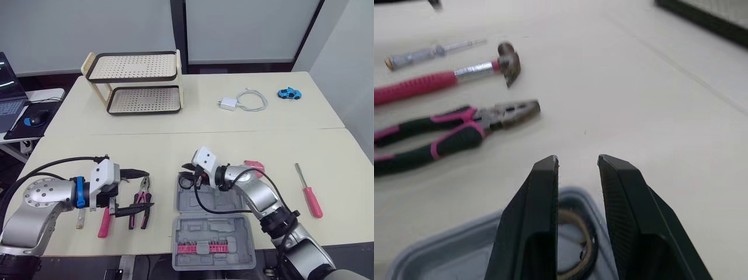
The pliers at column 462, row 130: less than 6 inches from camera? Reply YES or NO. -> NO
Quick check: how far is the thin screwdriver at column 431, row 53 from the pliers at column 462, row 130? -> roughly 7.3 inches
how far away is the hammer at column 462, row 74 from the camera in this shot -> roughly 10.4 inches
